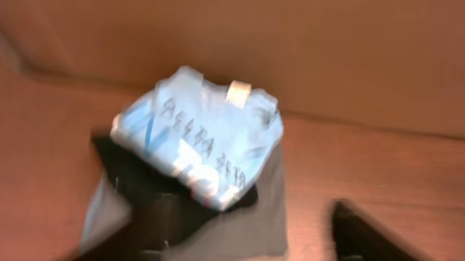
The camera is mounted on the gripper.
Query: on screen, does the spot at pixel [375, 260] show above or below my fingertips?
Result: below
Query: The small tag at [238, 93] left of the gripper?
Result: yes
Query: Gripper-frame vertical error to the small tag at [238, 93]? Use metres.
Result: 0.071 metres down
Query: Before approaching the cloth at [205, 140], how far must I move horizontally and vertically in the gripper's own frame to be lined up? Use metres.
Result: 0.060 metres left and 0.108 metres down
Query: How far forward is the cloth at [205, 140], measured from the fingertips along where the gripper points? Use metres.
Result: 0.220 metres
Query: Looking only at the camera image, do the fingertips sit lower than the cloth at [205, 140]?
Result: yes
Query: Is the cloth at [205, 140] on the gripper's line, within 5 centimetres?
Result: no
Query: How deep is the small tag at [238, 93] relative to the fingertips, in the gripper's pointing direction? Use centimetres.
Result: 28.9 centimetres
